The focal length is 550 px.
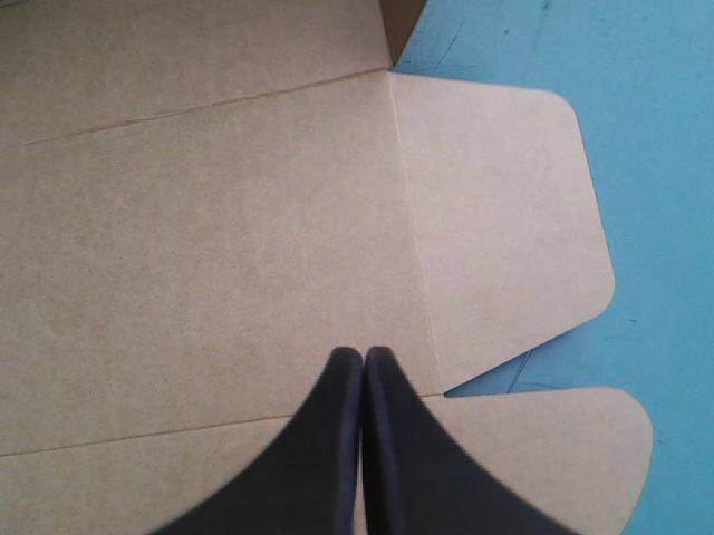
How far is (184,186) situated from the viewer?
0.351 metres

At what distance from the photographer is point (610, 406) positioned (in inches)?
11.72

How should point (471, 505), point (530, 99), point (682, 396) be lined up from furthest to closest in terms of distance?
1. point (530, 99)
2. point (682, 396)
3. point (471, 505)

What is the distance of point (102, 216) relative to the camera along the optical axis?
347 millimetres

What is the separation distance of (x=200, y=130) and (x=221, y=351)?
145mm

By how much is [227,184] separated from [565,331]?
221mm

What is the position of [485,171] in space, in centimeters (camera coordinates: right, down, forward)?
(8.3, -4.5, 35.1)

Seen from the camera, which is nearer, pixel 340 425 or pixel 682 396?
pixel 340 425

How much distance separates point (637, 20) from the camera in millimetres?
387

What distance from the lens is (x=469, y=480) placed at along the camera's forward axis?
0.072m

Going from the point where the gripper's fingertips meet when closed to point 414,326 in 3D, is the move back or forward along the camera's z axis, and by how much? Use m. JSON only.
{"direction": "forward", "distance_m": 0.196}

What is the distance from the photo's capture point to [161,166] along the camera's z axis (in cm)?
35.6

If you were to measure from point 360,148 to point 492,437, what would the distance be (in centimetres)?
18.9

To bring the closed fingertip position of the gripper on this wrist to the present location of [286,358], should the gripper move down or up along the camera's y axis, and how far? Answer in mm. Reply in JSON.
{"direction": "down", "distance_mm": 35}

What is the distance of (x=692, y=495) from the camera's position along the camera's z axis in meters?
0.283

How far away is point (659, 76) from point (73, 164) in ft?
1.278

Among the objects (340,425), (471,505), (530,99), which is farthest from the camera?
(530,99)

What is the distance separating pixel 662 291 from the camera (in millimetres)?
320

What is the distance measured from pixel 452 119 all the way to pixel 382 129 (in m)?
0.046

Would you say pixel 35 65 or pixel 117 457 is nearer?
pixel 117 457

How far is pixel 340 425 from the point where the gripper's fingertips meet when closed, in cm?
3.6

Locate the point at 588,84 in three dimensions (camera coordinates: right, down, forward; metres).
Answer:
(0.155, -0.105, 0.370)

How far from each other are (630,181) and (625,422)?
14.5 centimetres

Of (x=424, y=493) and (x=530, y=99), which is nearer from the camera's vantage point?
(x=424, y=493)

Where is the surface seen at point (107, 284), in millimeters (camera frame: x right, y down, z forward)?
(-149, 26, 334)

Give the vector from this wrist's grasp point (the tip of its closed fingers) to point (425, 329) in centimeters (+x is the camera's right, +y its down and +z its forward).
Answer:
(3.9, 1.9, 19.6)

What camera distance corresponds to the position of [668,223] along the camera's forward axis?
1.097 ft
